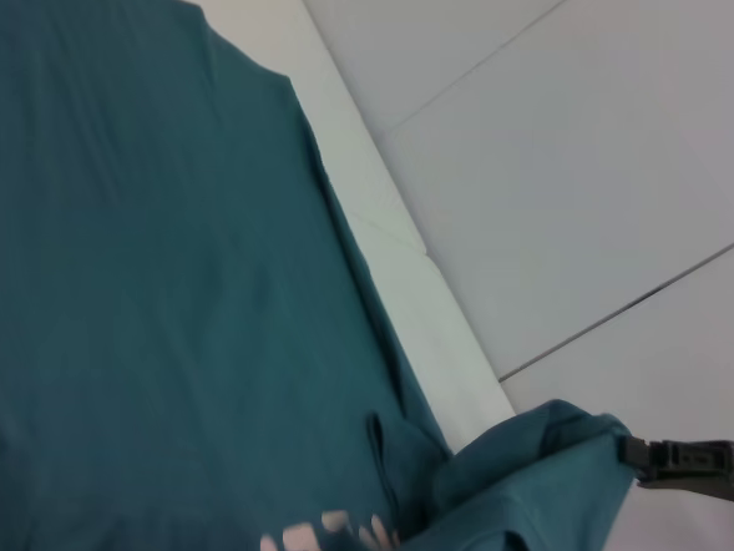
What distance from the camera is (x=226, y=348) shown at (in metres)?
0.422

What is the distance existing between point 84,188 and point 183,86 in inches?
8.59

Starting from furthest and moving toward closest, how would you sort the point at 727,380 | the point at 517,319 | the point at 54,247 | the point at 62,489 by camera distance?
the point at 517,319
the point at 727,380
the point at 54,247
the point at 62,489

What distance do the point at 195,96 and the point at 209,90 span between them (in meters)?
0.037

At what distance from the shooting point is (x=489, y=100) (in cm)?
101.9

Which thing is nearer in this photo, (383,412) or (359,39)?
(383,412)

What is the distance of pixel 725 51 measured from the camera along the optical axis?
2.944 ft

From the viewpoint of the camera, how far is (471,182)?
100.9 cm

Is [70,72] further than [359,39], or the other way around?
[359,39]

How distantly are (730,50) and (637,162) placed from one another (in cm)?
16.2

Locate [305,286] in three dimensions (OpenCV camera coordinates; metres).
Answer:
(-0.046, 0.008, 0.569)

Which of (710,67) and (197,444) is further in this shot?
(710,67)

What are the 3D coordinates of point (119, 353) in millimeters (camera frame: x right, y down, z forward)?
(-111, 35, 339)

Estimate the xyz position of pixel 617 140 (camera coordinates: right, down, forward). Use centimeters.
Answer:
(30.3, -16.4, 93.2)

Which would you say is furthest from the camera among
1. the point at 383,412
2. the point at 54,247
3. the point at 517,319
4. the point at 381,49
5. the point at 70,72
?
the point at 381,49

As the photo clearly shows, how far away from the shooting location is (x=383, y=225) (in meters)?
0.878

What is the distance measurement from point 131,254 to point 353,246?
335 millimetres

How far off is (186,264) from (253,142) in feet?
0.784

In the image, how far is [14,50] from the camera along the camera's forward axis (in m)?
0.405

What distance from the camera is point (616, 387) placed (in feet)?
2.892

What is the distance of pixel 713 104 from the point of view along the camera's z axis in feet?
2.925

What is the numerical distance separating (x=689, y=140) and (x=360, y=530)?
0.665m

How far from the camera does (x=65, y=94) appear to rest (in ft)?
1.396
